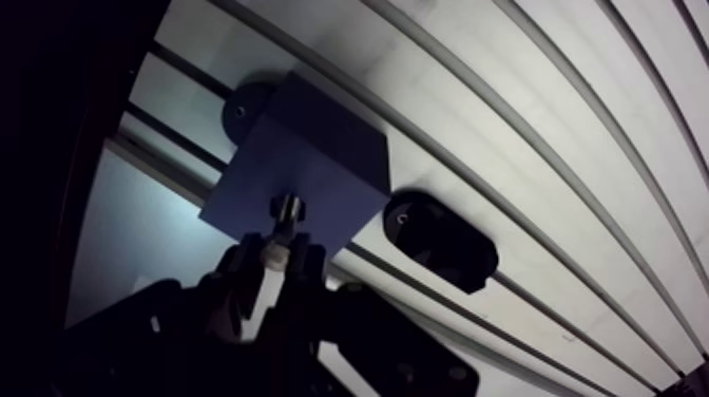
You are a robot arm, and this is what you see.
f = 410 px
camera to the spot at (173, 192) distance pls
Use a full sentence. The depth at the spot at (173, 192) is 0.27 metres.
How far off is the spot at (197, 260) from the spot at (285, 132)? Use a full sentence. The 3D distance between the spot at (285, 132) and the spot at (197, 260) comes to 0.18 metres.
In this picture, how far from the camera is the spot at (285, 132)? Use a full sentence. The spot at (285, 132) lies at roughly 0.18 metres from the camera.
how far away is the spot at (582, 268) from the camera in this shot
Use a full sentence. The camera is separated from the spot at (582, 268) by 0.33 metres.
how far apart the spot at (179, 151) and the spot at (637, 176)
Use a full sentence. The actual distance between the spot at (179, 151) and the spot at (637, 176) is close to 0.34 metres.
What's the camera depth reading for the spot at (179, 151)? Use a full sentence. From the lens, the spot at (179, 151) is about 0.27 metres away.
